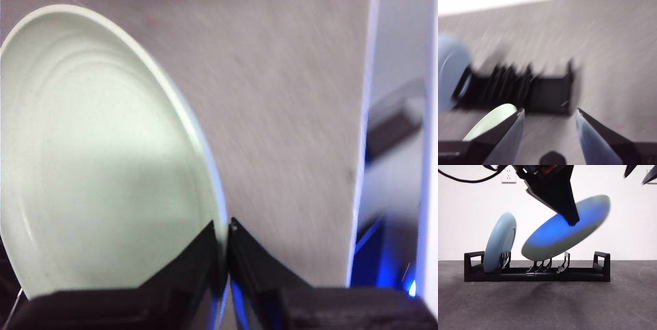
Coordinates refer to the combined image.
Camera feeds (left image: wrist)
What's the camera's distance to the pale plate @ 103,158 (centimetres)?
17 centimetres.
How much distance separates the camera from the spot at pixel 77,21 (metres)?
0.14 metres.
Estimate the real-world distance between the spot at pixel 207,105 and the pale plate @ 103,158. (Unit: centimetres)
17 centimetres.
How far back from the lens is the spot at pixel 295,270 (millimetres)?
248 millimetres.
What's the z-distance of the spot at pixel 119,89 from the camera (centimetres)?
15 centimetres.
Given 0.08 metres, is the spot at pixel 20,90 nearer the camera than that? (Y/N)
N.
